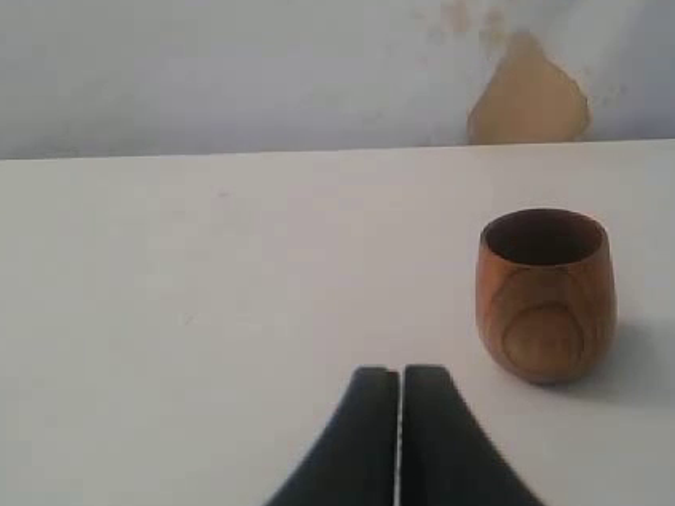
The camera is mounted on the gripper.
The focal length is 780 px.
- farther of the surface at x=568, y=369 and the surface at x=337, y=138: the surface at x=337, y=138
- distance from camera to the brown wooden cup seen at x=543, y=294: 15.2 inches
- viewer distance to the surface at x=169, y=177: 29.9 inches
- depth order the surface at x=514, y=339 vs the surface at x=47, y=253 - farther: the surface at x=47, y=253
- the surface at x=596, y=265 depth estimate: 15.3 inches
